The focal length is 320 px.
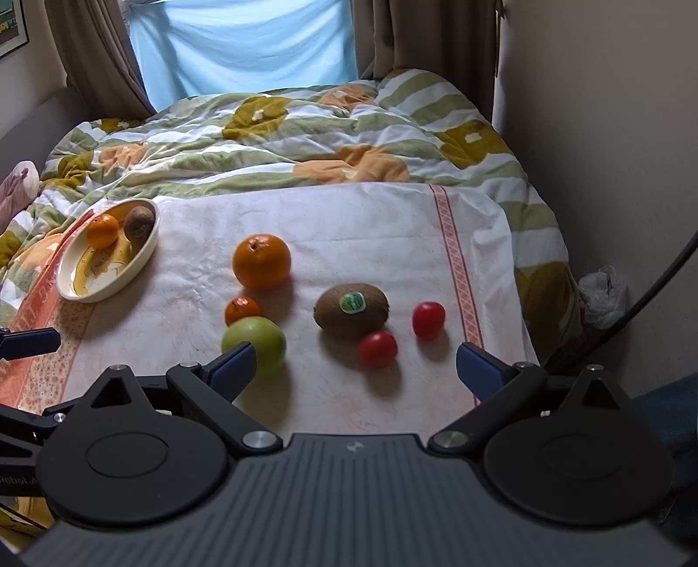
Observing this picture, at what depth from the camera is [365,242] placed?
1.214 feet

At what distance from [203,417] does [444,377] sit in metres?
0.23

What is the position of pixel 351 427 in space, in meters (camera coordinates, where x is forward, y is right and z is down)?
(0.237, -0.001, 0.127)

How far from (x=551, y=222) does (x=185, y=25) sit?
5.710 ft

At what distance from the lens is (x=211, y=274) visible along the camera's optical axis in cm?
35.3

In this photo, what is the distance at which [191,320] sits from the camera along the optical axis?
1.025ft

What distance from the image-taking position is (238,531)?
33 millimetres

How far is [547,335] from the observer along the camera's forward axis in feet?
1.84

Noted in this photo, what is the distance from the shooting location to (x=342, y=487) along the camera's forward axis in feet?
0.15

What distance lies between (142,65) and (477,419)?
1972mm

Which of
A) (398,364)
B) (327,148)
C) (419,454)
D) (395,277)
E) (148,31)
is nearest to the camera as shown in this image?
(419,454)

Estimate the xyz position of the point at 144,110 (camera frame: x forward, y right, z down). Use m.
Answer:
(1.297, -1.090, -0.827)

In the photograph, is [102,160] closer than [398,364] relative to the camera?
No

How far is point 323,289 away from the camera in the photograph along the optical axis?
0.33 m

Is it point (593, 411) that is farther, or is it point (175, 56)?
point (175, 56)

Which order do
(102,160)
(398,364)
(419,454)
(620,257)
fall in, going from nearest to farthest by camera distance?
1. (419,454)
2. (398,364)
3. (620,257)
4. (102,160)

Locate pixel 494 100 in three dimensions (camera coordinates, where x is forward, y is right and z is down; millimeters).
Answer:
(1211, 629, -745)

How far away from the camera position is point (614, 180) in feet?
1.89

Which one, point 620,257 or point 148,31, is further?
point 148,31

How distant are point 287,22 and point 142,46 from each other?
802 mm

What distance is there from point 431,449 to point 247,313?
0.833 feet

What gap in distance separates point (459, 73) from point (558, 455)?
1.48 m

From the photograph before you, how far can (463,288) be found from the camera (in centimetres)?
31.8
